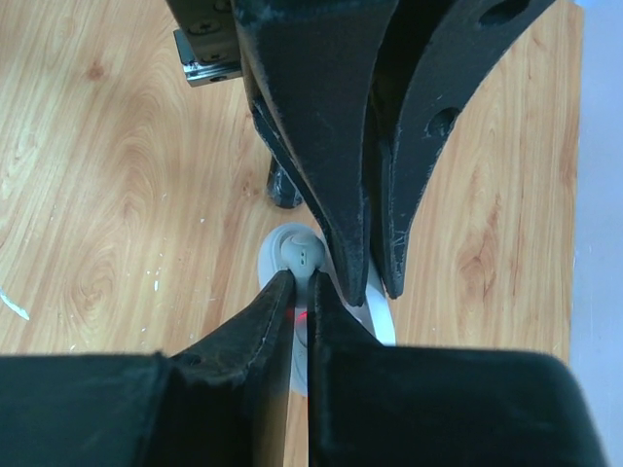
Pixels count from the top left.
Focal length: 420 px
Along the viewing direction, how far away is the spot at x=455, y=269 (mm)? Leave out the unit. 474
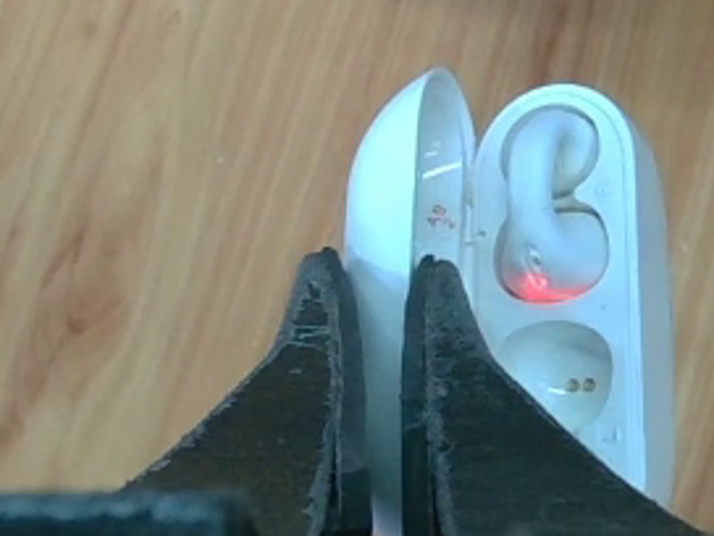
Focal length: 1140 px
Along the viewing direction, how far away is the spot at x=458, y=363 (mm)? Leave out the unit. 107
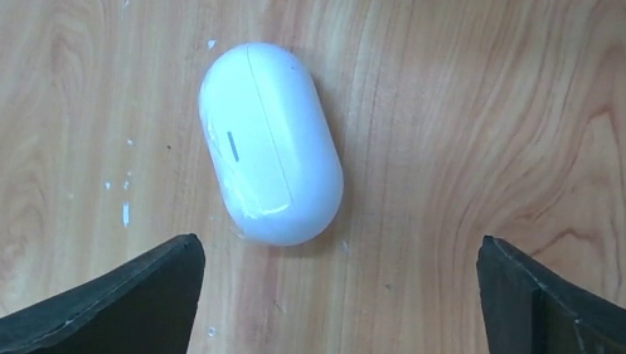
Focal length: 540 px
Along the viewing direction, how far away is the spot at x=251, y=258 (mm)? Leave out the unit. 191
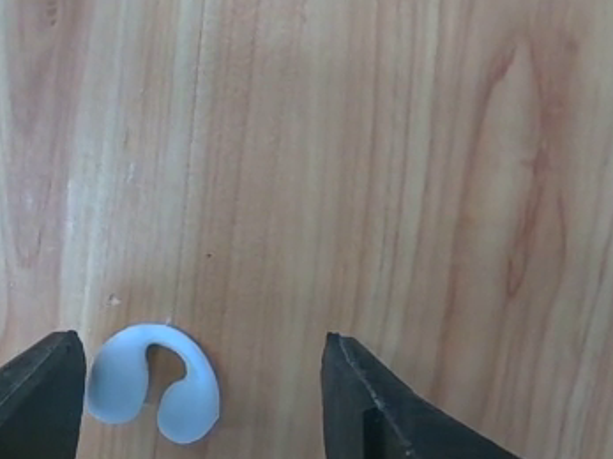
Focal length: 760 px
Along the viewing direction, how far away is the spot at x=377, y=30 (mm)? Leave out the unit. 146
